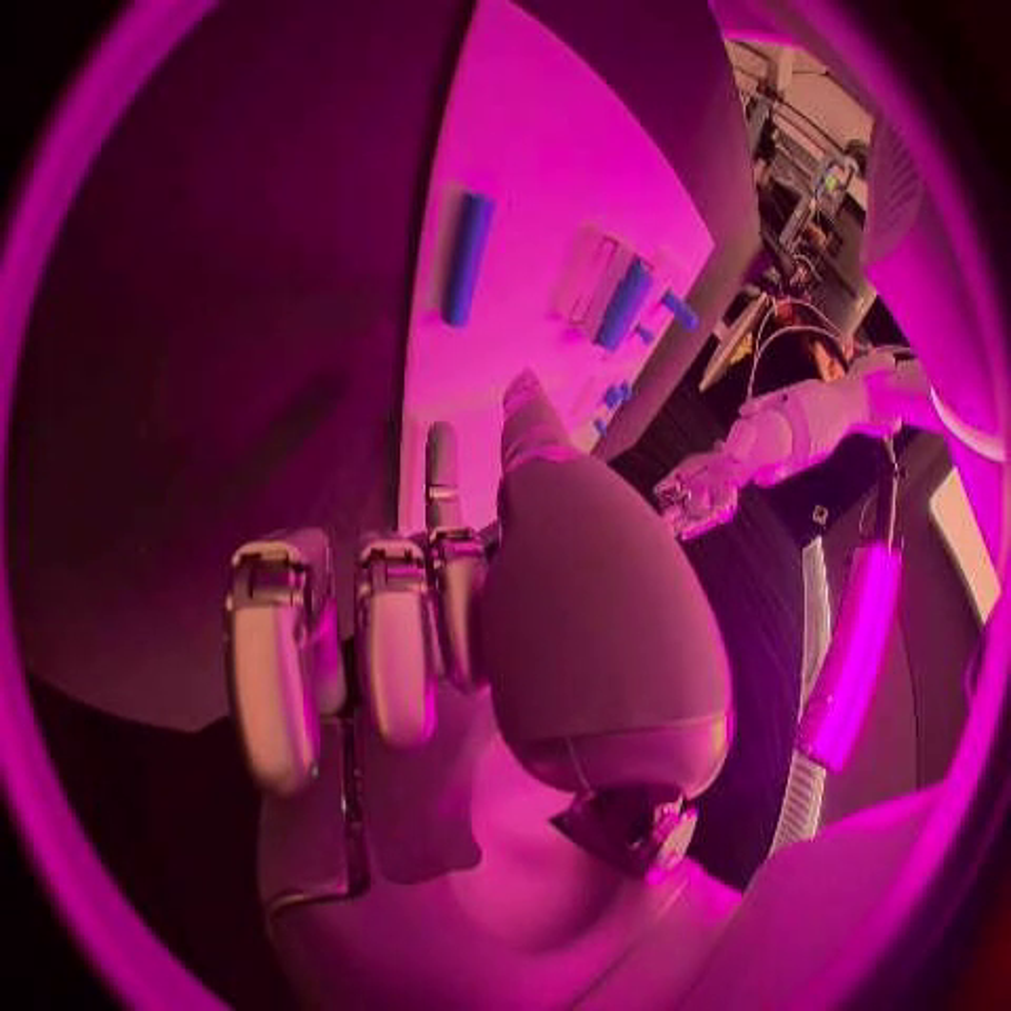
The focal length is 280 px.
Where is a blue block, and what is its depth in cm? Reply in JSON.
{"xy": [632, 289], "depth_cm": 16.7}
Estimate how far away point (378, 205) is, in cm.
7.9
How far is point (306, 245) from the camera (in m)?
0.073
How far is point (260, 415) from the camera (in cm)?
10.3
